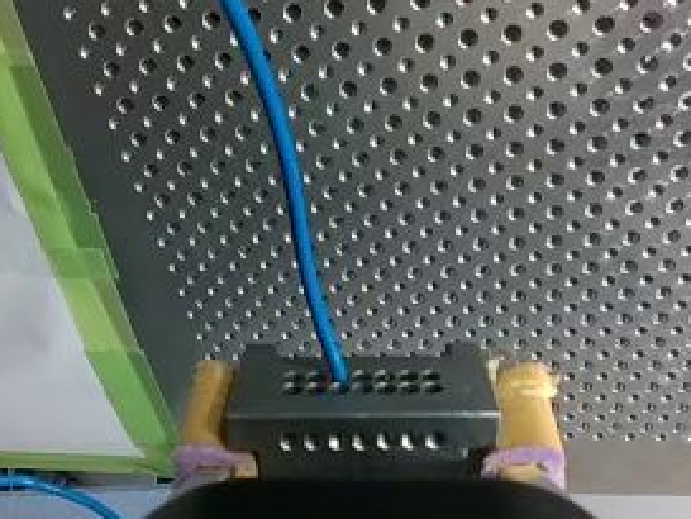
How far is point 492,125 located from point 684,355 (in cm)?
19.9

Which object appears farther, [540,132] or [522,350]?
[522,350]

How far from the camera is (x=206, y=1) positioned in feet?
1.196

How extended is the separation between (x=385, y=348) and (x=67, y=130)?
0.759 ft

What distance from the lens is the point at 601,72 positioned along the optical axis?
35.9 cm

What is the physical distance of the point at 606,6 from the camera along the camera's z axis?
13.29 inches

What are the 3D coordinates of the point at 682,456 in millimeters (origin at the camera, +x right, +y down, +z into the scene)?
(232, 136, 519)

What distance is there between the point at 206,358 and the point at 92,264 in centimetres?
10.0

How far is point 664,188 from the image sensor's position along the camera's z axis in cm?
39.1

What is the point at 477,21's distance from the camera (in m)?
0.350

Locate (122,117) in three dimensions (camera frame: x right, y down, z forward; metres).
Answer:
(-0.119, -0.075, 0.412)

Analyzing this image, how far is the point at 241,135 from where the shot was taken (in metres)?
0.411

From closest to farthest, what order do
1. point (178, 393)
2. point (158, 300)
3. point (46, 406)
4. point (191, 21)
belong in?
point (191, 21), point (158, 300), point (178, 393), point (46, 406)

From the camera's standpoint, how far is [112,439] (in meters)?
0.612

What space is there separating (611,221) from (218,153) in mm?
216

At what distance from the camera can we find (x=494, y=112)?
378 mm

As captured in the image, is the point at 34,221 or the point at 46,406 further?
the point at 46,406

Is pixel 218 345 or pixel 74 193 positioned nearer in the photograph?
pixel 74 193

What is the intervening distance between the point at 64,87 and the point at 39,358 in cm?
23.4

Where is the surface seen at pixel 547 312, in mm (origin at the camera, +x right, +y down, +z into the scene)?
(122, 32, 455)

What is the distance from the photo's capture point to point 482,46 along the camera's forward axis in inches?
14.06

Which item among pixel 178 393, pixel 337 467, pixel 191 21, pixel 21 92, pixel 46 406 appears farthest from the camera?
pixel 46 406

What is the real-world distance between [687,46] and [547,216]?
0.109 meters
